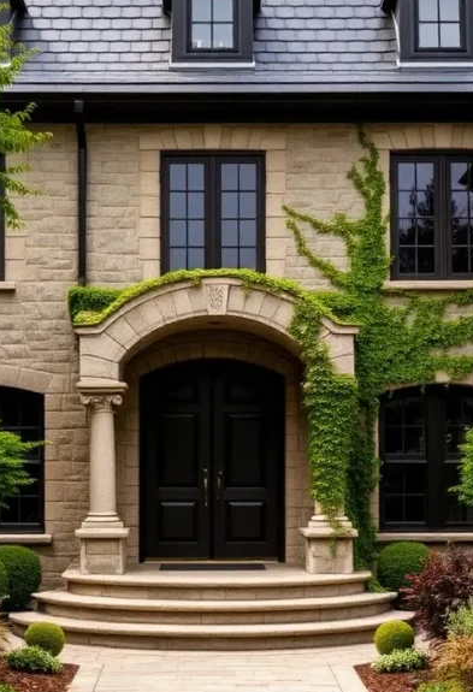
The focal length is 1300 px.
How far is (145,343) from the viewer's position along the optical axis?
16.5 metres

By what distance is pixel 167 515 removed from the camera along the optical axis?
17.3 metres

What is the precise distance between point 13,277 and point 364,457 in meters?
5.05

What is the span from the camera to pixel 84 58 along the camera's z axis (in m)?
17.2

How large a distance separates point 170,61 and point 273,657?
790 centimetres

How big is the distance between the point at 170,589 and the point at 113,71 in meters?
6.74

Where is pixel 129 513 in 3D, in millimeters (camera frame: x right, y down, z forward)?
(-1389, 2167, 16918)

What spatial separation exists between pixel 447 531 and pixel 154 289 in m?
4.96

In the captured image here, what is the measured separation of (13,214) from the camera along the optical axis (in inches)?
426

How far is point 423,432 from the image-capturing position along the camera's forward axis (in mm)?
17126

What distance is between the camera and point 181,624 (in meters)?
14.7

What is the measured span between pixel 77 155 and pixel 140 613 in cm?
593

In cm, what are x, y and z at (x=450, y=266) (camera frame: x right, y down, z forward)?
(280, -104, 1707)

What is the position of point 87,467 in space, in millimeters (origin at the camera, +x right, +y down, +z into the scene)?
(-1913, 1557, 16703)

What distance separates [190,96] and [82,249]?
2.39m

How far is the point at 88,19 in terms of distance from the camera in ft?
57.9

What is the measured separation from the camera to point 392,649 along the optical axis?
13.1m

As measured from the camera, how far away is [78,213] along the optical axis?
16.7 meters
